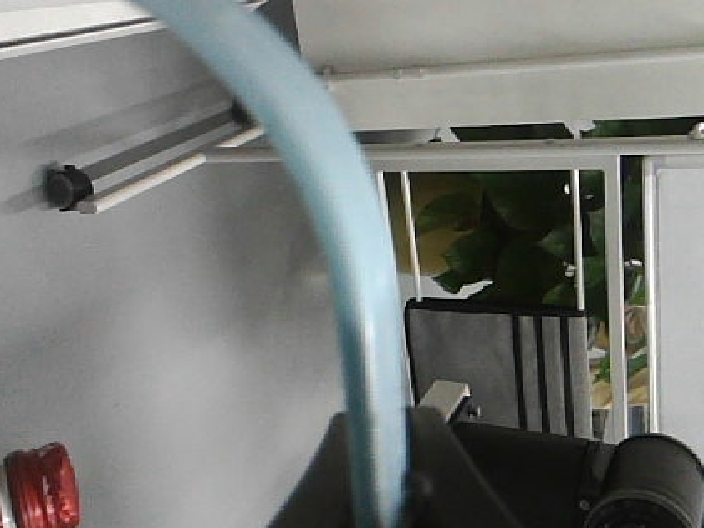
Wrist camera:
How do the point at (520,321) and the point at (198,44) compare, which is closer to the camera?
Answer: the point at (198,44)
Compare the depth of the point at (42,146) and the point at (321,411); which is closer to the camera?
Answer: the point at (42,146)
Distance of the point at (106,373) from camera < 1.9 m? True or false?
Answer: true
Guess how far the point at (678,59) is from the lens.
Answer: 1.29 m
